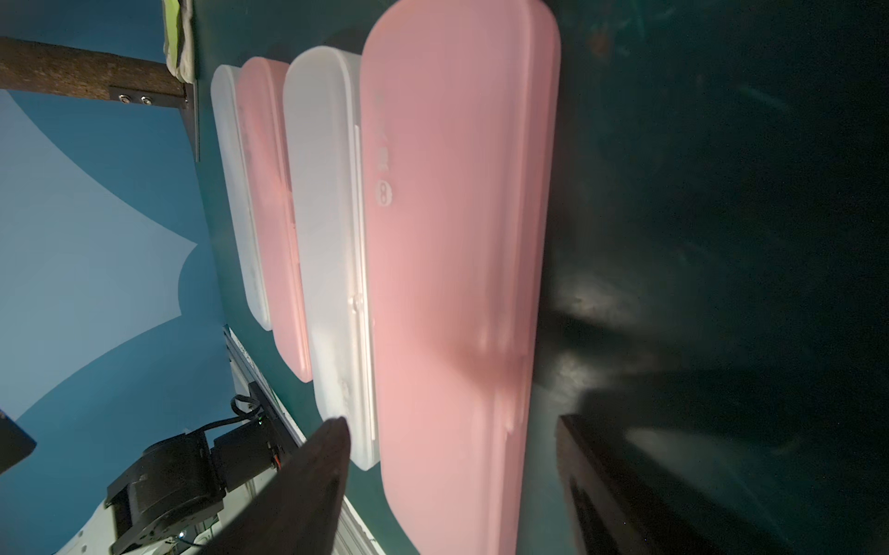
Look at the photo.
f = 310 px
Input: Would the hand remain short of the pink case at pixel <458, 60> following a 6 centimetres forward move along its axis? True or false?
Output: False.
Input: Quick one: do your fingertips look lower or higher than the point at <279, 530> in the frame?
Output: Higher.
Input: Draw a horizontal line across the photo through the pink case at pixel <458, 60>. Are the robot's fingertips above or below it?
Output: Below.
